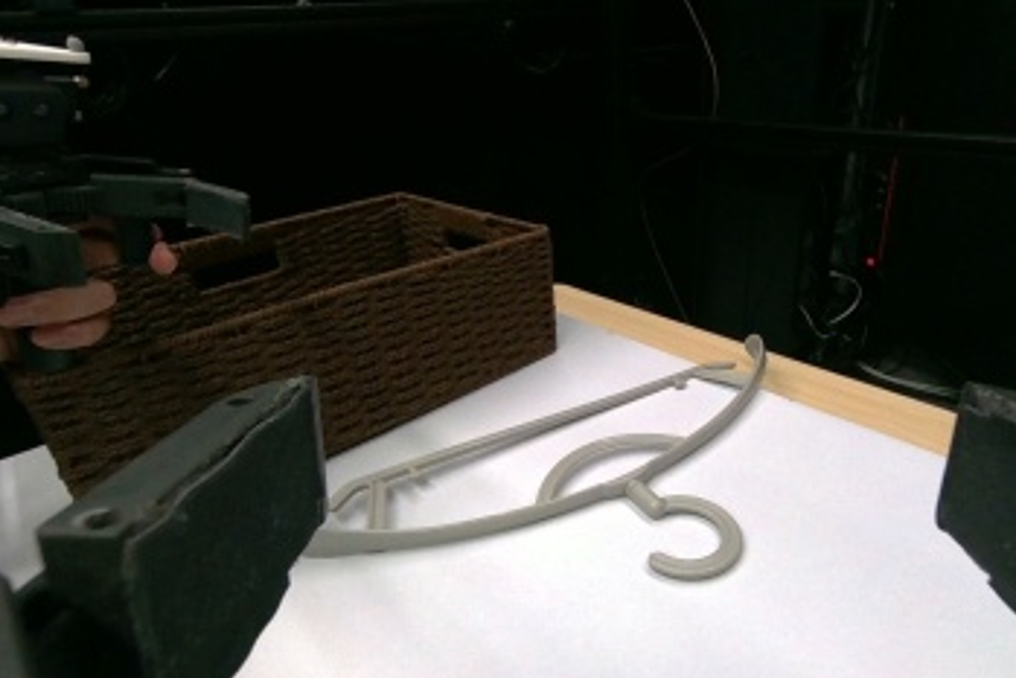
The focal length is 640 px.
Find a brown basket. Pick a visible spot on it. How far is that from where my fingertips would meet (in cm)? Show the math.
Where the fingertips would meet: at (616, 385), depth ≈ 11.2 cm
Brown basket: at (397, 304), depth ≈ 46.9 cm
Forward = object depth − fingertip depth = 46.9 − 11.2 = 35.7 cm
Right of the fingertips ≈ -13.4 cm
Down from the fingertips ≈ -4.0 cm
Straight-line distance = √(forward² + right² + down²) = √(35.7² + (-13.4)² + (-4.0)²) = 38.3 cm
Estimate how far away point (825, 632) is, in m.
0.31
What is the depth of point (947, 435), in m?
0.47
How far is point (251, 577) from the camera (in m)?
0.07
